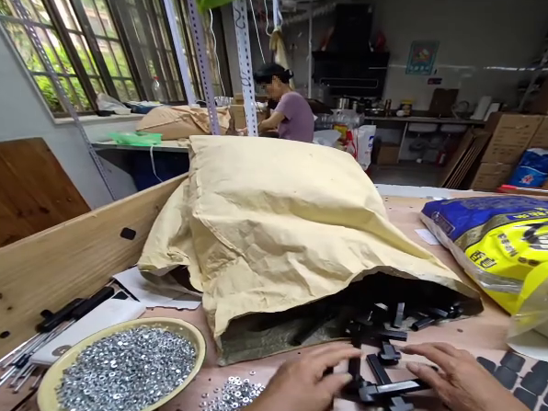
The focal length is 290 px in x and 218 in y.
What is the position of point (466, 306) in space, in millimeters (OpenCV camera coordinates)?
(336, 231, 431)

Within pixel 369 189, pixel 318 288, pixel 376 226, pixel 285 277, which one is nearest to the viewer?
pixel 318 288

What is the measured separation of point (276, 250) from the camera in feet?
1.56

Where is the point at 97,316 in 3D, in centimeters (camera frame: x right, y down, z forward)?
(-27.8, 23.5, 46.7)

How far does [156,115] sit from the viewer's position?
205.0 cm

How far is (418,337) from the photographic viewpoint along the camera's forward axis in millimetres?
386

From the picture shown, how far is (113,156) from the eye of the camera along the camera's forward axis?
2071 millimetres

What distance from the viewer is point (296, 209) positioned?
1.855 ft

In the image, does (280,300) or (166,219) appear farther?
(166,219)

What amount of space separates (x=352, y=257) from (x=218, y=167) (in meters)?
0.39

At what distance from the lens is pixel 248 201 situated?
0.59 meters

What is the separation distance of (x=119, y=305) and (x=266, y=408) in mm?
369

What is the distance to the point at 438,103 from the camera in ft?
11.00

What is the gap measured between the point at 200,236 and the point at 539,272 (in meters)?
0.58

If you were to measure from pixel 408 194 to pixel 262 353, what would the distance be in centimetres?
92.5

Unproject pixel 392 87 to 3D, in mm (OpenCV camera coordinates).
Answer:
(1381, -1759, 3540)

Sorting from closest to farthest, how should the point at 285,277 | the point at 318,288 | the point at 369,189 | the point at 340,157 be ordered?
the point at 318,288
the point at 285,277
the point at 369,189
the point at 340,157

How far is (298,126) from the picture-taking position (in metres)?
1.91

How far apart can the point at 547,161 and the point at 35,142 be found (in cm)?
289.0

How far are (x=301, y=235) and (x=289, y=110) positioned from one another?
63.06 inches

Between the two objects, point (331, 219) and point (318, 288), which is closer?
point (318, 288)

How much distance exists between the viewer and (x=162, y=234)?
1.973 feet

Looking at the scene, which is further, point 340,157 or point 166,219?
point 340,157
